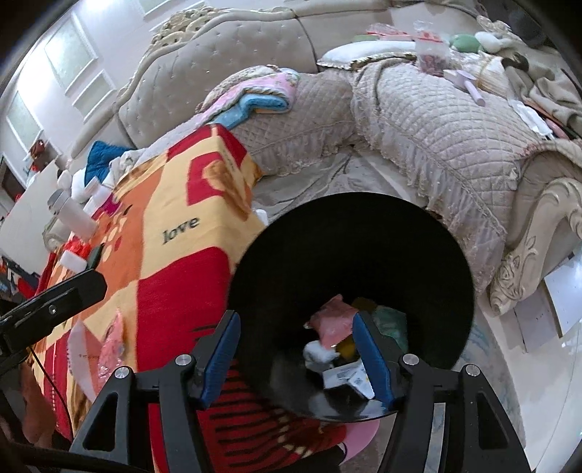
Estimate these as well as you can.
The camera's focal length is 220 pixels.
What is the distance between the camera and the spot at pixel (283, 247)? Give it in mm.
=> 233mm.
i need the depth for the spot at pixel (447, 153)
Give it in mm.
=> Estimated at 443mm.
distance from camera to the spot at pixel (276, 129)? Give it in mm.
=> The camera is 894mm from the spot at pixel (276, 129).
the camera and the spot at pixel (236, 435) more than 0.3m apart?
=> no
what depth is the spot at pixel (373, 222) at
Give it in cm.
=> I'd estimate 21.7cm.
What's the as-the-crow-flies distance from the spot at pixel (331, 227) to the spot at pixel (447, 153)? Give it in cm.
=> I get 49.1cm.
